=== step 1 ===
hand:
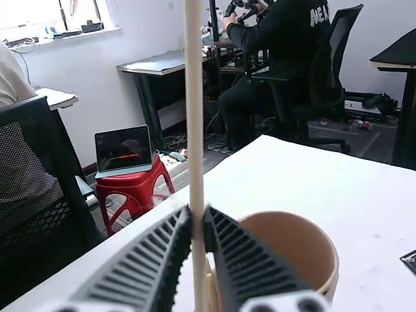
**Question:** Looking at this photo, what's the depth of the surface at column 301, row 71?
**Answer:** 142.8 cm

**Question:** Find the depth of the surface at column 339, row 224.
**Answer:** 43.7 cm

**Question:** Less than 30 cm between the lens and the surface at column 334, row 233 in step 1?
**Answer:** No

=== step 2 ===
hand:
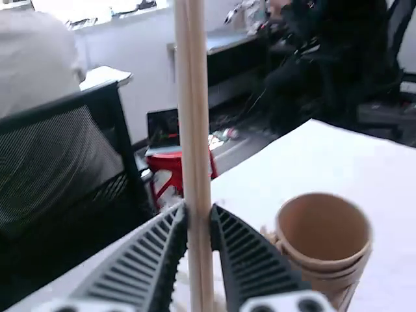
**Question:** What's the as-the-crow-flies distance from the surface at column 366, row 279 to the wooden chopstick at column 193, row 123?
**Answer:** 38.3 cm

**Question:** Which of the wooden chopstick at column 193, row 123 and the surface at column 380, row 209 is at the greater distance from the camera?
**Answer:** The surface at column 380, row 209

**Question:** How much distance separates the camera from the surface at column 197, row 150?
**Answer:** 12.3 cm

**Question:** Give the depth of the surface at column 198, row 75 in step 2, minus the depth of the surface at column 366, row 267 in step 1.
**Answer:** -25.5 cm

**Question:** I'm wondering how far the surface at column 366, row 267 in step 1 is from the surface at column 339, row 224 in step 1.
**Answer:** 7.7 cm

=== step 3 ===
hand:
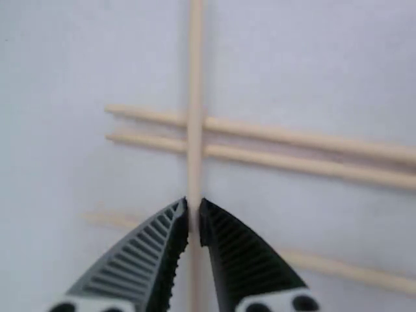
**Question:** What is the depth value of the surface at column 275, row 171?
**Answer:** 13.0 cm

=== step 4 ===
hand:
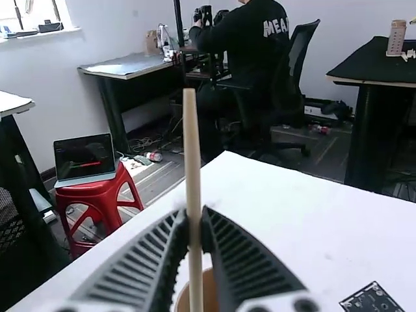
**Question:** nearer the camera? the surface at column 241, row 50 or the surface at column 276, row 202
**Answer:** The surface at column 276, row 202

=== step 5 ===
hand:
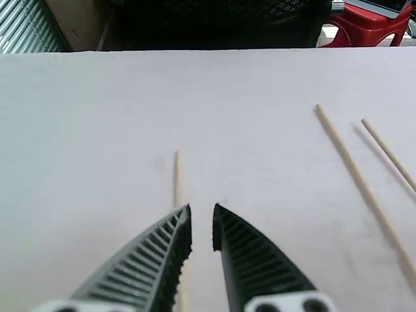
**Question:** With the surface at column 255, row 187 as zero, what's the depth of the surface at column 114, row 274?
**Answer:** -16.8 cm

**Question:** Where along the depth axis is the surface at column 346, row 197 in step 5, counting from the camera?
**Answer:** 25.3 cm

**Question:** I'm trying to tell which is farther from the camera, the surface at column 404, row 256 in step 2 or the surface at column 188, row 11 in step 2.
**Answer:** The surface at column 404, row 256 in step 2

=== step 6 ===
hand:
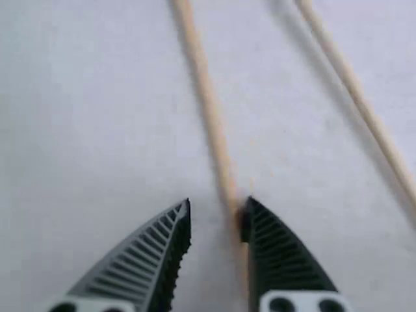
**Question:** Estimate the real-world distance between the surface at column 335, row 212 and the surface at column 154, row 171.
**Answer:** 9.2 cm

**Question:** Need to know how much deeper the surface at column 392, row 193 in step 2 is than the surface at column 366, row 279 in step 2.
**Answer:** 11.0 cm

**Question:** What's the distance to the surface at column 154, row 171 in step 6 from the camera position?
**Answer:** 15.1 cm

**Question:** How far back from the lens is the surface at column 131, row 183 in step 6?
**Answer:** 15.2 cm

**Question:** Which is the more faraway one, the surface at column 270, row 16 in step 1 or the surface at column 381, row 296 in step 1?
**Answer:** The surface at column 270, row 16 in step 1

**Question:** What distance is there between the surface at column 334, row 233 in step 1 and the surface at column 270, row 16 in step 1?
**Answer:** 116.8 cm

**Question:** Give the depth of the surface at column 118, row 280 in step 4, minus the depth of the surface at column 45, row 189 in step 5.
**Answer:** -17.0 cm

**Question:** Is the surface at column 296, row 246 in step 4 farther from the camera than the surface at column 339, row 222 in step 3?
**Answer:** Yes

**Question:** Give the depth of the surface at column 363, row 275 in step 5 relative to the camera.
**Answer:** 22.1 cm

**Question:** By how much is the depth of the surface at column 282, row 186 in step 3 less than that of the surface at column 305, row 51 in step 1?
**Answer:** 127.0 cm

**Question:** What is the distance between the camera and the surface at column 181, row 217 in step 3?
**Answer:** 11.7 cm

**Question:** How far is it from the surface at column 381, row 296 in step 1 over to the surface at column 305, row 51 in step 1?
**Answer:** 127.6 cm

